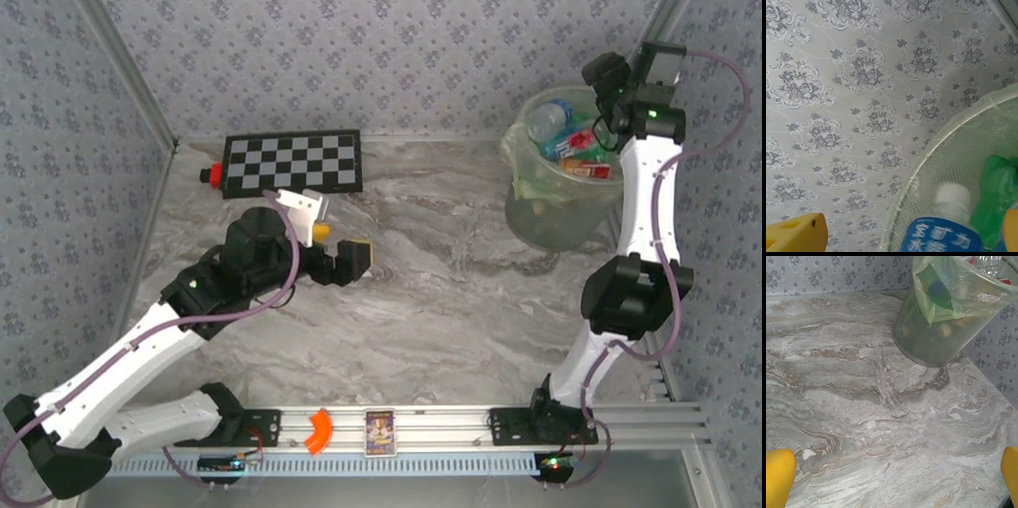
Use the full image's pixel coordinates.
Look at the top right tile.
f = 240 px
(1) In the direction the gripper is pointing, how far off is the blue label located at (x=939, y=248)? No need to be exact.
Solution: ~0.04 m
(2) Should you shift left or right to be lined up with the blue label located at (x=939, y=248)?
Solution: right
